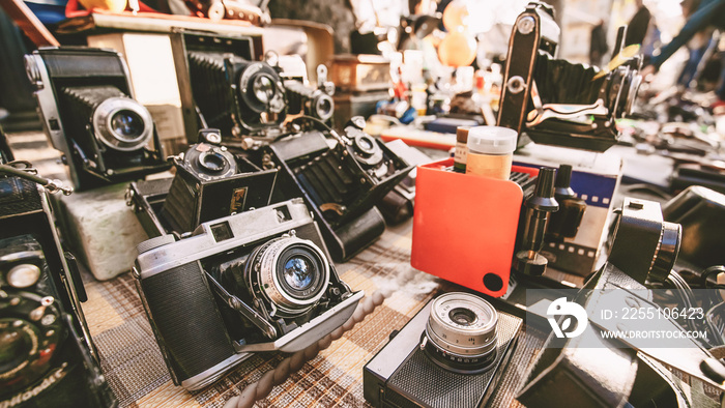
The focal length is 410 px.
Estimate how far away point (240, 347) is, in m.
0.269
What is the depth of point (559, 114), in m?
0.441
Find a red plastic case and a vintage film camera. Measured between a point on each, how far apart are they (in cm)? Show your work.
Red plastic case: at (466, 227), depth ≈ 33.6 cm
Vintage film camera: at (239, 290), depth ≈ 27.2 cm
Offset across the image ≈ 16.9 cm
Depth offset = 33.6 - 27.2 = 6.4 cm
Straight-line distance = sqrt(offset across the image^2 + depth offset^2) = sqrt(16.9^2 + 6.4^2) = 18.1 cm
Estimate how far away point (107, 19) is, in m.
0.446
